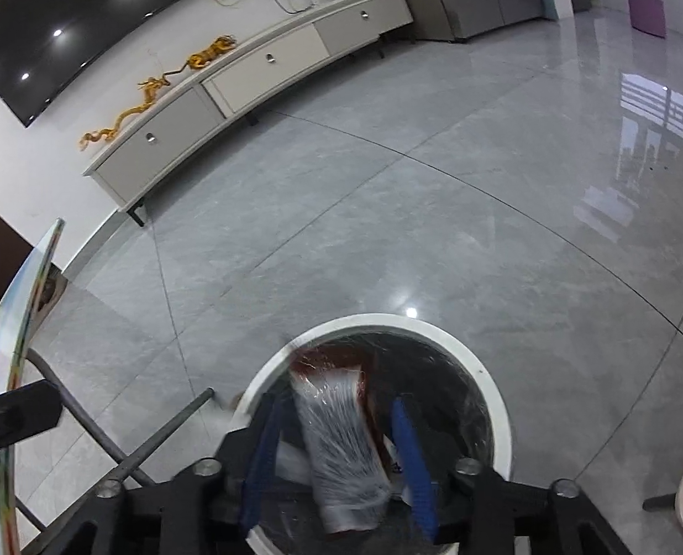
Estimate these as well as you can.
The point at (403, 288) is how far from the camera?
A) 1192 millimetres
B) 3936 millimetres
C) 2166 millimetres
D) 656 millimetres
D) 656 millimetres
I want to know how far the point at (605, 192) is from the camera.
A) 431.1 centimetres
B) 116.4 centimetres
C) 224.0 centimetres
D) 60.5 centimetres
D) 60.5 centimetres
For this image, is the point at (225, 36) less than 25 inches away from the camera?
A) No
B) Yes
A) No
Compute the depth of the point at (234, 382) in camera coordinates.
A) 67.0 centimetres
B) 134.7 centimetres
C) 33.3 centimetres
A) 67.0 centimetres
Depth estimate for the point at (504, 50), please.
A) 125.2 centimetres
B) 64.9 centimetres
A) 125.2 centimetres
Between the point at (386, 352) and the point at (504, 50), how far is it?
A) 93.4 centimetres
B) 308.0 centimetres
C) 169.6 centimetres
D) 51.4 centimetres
C) 169.6 centimetres
